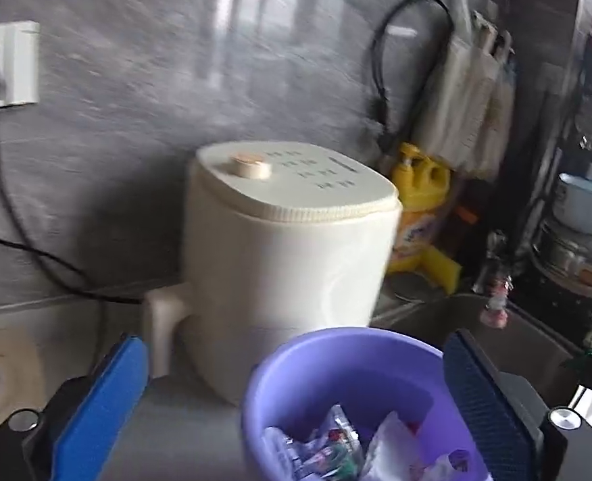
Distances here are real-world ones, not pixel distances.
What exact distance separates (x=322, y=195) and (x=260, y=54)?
9.22 inches

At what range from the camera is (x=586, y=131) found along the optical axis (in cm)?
62.7

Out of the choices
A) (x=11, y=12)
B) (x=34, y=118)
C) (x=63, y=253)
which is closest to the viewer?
(x=11, y=12)

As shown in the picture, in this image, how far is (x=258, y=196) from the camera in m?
0.34

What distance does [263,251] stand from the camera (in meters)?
0.35

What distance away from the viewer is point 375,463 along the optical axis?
0.907 ft

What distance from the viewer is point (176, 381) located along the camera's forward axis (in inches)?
18.28

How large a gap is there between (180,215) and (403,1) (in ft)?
1.56

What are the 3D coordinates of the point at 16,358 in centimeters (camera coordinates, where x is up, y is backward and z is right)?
(-14.2, -39.4, -32.8)

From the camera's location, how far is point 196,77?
453mm

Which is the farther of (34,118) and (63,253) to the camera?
(63,253)

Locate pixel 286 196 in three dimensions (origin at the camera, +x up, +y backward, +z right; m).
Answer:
(0.038, -0.353, -0.008)

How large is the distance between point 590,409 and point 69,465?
2.311 ft

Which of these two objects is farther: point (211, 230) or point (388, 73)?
point (388, 73)

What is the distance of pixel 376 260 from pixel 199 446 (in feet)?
0.89

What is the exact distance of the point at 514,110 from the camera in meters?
0.75

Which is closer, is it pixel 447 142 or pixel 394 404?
pixel 394 404

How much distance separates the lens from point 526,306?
720mm

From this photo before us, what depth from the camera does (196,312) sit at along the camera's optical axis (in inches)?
16.73

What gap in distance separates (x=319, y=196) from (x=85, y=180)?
0.896ft

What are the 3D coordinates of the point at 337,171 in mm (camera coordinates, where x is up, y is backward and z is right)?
(75, -443, 45)

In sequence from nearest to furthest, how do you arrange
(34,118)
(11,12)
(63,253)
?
(11,12) < (34,118) < (63,253)
